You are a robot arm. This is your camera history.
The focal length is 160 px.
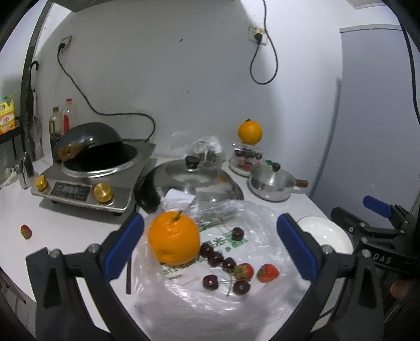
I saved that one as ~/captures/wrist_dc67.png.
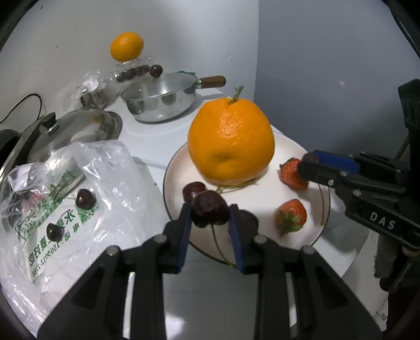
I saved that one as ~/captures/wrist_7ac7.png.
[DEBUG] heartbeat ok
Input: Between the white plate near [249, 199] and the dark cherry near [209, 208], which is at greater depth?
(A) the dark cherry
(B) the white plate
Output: B
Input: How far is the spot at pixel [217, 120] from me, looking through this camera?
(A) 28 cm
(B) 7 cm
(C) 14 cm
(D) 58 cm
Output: C
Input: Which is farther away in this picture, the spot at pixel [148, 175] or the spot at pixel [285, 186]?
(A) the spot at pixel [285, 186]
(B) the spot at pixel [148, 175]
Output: B
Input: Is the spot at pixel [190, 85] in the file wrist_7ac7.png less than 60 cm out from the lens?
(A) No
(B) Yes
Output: B
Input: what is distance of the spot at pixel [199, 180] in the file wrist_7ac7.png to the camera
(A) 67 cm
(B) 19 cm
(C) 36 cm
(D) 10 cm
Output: B
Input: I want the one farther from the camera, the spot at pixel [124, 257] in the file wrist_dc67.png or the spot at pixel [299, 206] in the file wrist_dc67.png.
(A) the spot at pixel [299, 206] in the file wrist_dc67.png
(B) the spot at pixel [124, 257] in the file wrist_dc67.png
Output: A
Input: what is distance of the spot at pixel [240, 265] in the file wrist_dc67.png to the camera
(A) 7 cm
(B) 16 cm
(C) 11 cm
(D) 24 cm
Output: D
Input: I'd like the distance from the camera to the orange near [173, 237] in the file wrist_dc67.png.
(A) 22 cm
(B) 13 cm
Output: A
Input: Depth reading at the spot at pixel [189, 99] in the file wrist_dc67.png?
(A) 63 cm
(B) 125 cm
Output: A
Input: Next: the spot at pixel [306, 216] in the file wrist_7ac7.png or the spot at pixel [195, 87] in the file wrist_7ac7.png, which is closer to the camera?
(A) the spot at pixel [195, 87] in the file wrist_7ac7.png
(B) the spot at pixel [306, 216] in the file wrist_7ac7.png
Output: B
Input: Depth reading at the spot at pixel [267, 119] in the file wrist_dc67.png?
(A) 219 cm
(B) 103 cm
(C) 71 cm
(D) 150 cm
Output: C
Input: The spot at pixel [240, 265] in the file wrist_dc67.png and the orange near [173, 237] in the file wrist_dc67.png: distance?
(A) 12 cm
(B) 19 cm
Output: A
